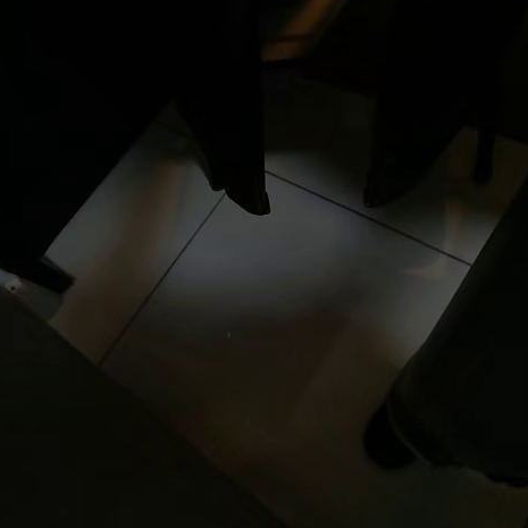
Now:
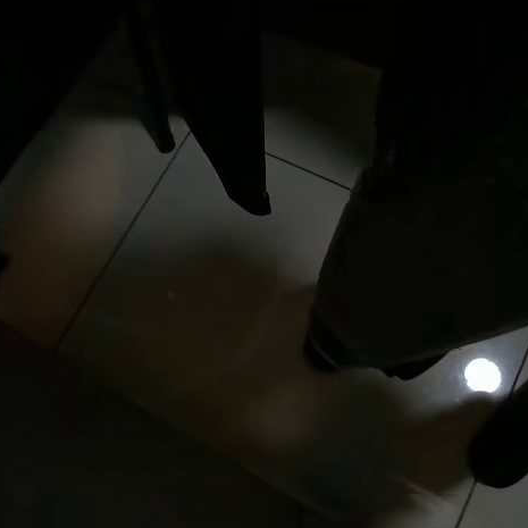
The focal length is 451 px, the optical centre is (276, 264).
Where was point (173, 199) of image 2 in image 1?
[219, 232]
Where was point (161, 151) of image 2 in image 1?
[213, 189]
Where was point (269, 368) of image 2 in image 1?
[293, 399]
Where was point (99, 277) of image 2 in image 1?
[146, 301]
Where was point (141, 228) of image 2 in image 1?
[188, 258]
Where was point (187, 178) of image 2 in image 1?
[234, 214]
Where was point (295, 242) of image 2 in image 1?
[329, 276]
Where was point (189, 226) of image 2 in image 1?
[230, 257]
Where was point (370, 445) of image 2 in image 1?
[393, 493]
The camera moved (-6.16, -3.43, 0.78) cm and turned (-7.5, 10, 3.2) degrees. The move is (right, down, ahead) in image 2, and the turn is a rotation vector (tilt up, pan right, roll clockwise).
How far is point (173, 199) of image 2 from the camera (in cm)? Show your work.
Same point in image 1: (219, 232)
Lens distortion: small
With the camera's turn undone = (219, 232) rotated by (7.5, -10, -3.2) degrees = (131, 175)
Disparity in x = 131 − 173 = -42 px
Pixels from centre = 131 − 276 = -145 px
Depth = (focal length × move right − pixels from centre × move ahead) / disparity = (451 × (-6.16) − (-145) × 0.78) / (-42) = (-2778.16 − (-113.1)) / (-42) = -2665.06 / (-42) = 63.5 cm
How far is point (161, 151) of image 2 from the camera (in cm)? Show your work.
Same point in image 1: (213, 189)
Lens distortion: small
With the camera's turn undone = (213, 189) rotated by (7.5, -10, -3.2) degrees = (120, 128)
Disparity in x = 120 − 161 = -41 px
Pixels from centre = 120 − 276 = -156 px
Depth = (focal length × move right − pixels from centre × move ahead) / disparity = (451 × (-6.16) − (-156) × 0.78) / (-41) = (-2778.16 − (-121.68)) / (-41) = -2656.48 / (-41) = 64.8 cm
